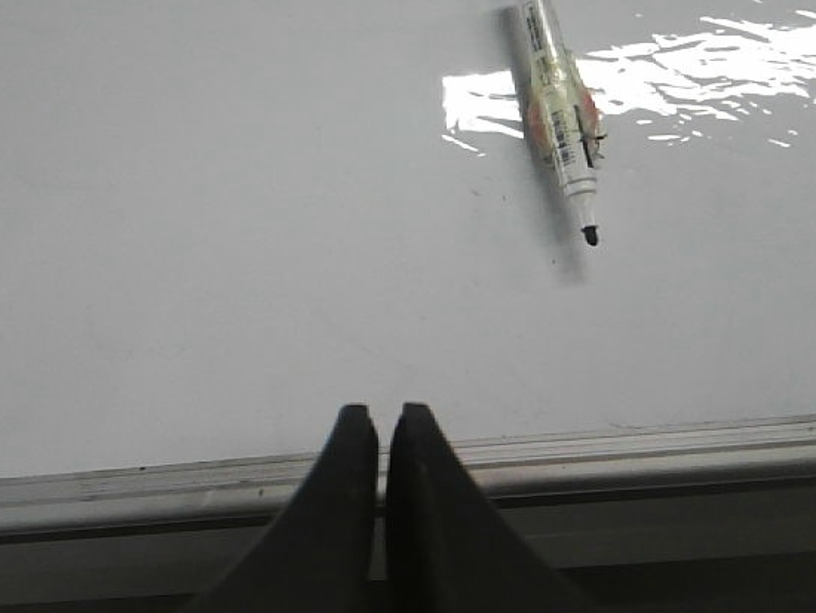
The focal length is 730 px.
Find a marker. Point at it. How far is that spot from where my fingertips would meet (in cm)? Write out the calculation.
Where the fingertips would meet: pixel (381, 457), depth ≈ 11.6 cm
Marker: pixel (563, 123), depth ≈ 30.0 cm
Forward = object depth - fingertip depth = 30.0 - 11.6 = 18.4 cm
Right of the fingertips ≈ 7.4 cm
Down from the fingertips ≈ -8.4 cm
Distance = sqrt(forward^2 + right^2 + down^2) = sqrt(18.4^2 + 7.4^2 + (-8.4)^2) = 21.5 cm
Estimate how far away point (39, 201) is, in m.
0.333
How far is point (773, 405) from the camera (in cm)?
28.3
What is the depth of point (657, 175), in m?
0.314
